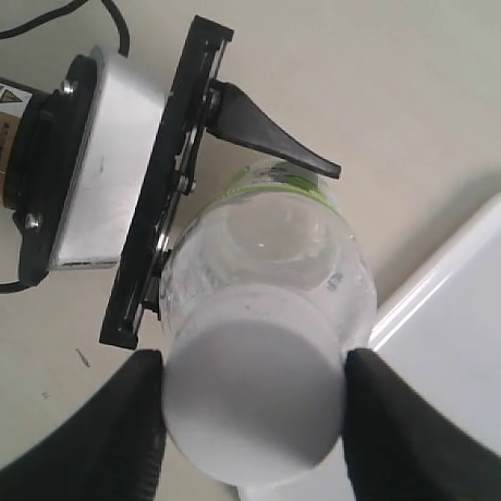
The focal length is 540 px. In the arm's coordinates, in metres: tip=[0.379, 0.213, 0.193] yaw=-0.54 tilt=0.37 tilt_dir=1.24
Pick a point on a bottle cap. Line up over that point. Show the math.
Bottle cap: pixel (253, 404)
Where the gripper would land: (255, 391)
Error right in the picture ≈ 0.000 m
Error up in the picture ≈ 0.004 m
Picture right, in the arm's axes = (cos(yaw), sin(yaw)) = (cos(-0.54), sin(-0.54)) = (0.858, -0.514)
Picture up, in the arm's axes = (-sin(yaw), cos(yaw)) = (0.514, 0.858)
Move = error right * picture right + error up * picture up = 0.000 * (0.858, -0.514) + 0.004 * (0.514, 0.858) = (0.002, 0.003) m
Target = tip + move = (0.379, 0.213) + (0.002, 0.003) = (0.381, 0.216) m
Distance to move = sqrt(0.002^2 + 0.003^2) = 0.004 m
Lined up already (within 0.02 m)? 0.004 < 0.02, so yes
